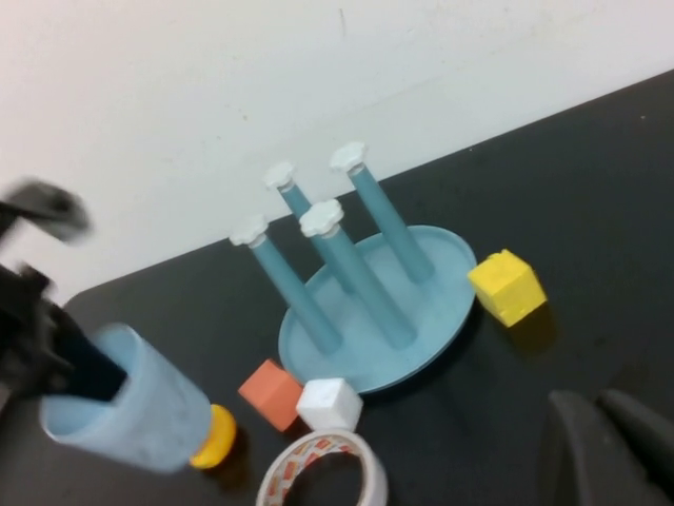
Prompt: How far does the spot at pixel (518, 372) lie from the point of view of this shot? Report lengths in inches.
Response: 14.0 in

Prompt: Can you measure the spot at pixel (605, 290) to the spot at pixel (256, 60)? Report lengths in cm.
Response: 33.8 cm

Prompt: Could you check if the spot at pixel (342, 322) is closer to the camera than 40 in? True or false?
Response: true

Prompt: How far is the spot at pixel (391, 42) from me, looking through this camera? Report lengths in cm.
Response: 51.0 cm

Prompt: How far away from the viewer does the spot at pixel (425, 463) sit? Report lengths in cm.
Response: 34.5 cm

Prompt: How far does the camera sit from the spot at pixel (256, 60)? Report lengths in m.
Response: 0.543 m

